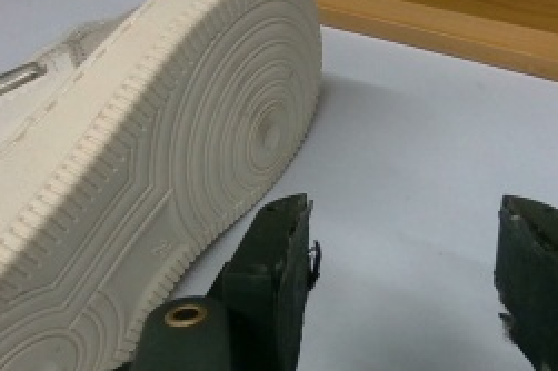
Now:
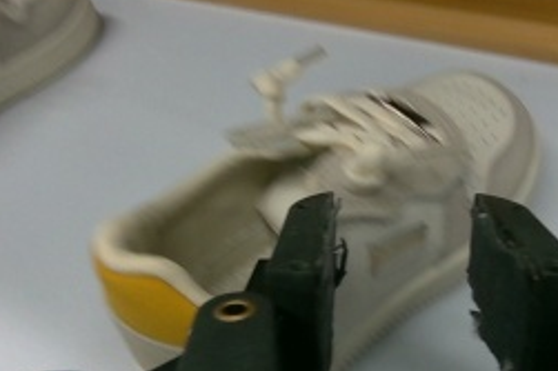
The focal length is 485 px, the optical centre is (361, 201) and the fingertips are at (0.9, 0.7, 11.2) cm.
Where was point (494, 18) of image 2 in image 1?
[452, 13]
